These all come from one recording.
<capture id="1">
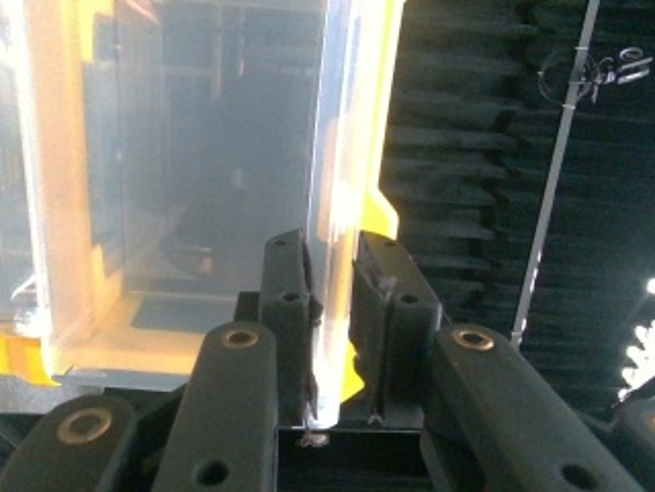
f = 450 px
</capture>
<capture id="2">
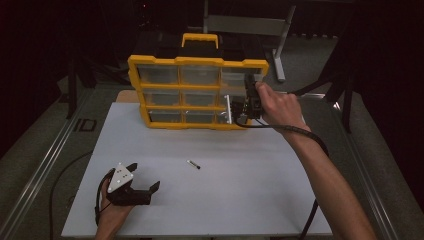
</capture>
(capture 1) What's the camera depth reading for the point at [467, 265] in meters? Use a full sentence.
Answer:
Measured from the camera, the point at [467, 265] is 2.10 metres away.
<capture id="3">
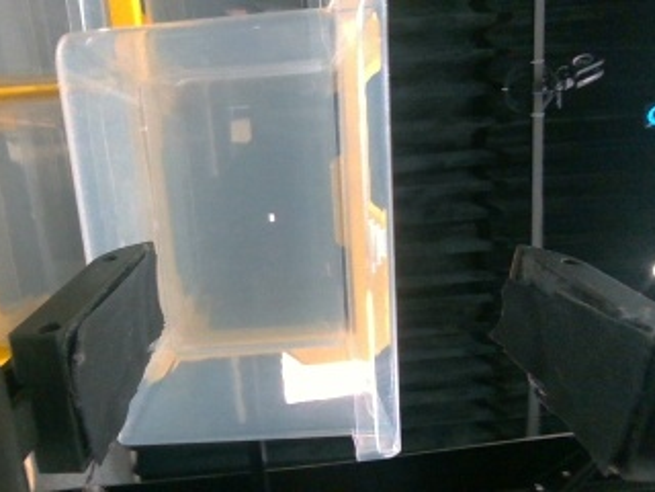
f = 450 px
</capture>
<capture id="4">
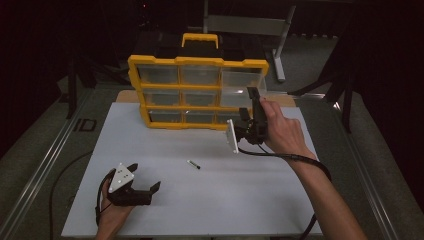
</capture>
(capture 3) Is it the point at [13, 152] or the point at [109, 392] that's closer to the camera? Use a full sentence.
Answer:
Of the point at [13, 152] and the point at [109, 392], the lower depth value goes to the point at [109, 392].
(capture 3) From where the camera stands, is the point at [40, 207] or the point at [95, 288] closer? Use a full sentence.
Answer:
Of the point at [40, 207] and the point at [95, 288], nearest the camera position is the point at [95, 288].
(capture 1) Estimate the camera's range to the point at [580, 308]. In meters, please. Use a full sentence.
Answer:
The range from the camera to the point at [580, 308] is 2.31 metres.
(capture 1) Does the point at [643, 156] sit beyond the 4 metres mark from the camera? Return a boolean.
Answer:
False
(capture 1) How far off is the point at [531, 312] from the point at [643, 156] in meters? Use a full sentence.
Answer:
Measured in 3D, the distance from the point at [643, 156] to the point at [531, 312] is 0.84 metres.
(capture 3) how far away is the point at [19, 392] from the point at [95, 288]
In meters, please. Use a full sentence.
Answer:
Measured point to point, the point at [95, 288] and the point at [19, 392] are 0.02 metres apart.
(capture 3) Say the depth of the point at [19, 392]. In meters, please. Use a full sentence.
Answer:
The point at [19, 392] has a depth from the camera of 0.06 metres.
